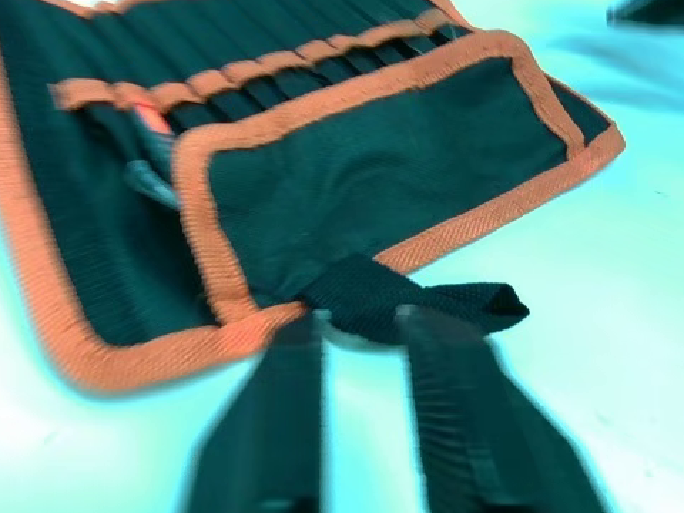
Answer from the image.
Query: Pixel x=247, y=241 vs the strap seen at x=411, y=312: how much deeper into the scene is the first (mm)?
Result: 51mm.
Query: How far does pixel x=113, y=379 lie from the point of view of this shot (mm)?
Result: 124mm.
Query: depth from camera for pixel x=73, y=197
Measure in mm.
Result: 148mm.
